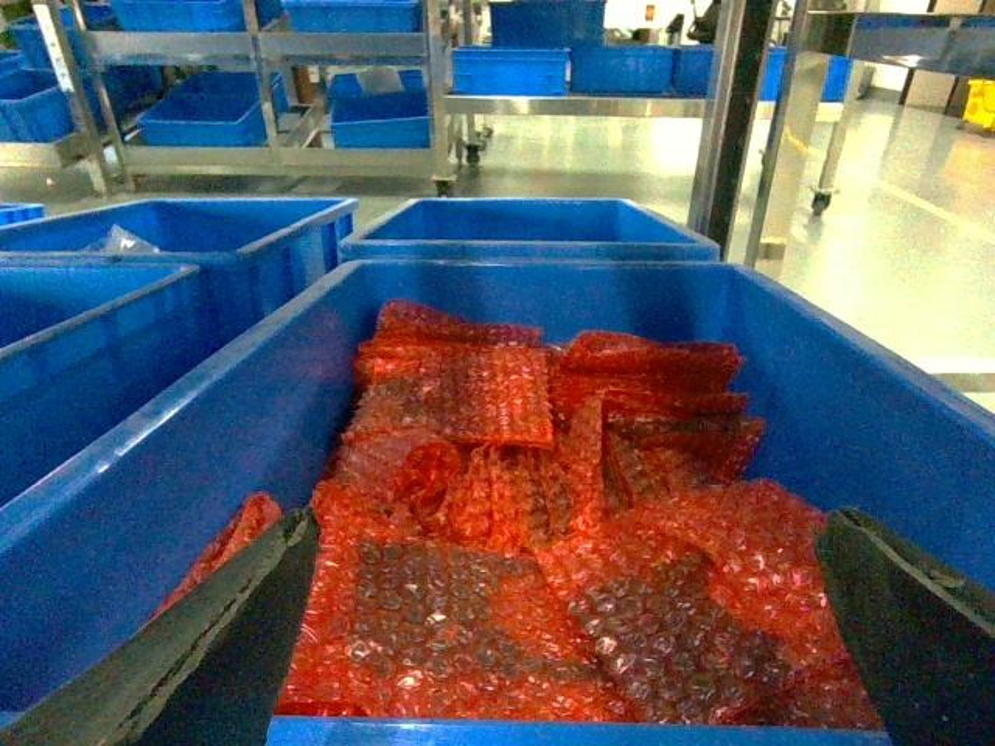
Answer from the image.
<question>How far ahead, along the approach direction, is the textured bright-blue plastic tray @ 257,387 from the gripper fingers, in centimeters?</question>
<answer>Still 20.6 cm.</answer>
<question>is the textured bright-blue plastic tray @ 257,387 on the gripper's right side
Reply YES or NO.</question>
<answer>NO.</answer>
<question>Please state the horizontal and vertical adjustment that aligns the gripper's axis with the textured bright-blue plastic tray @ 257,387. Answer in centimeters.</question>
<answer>Move the gripper 14.6 cm to the left and 9.6 cm down.</answer>
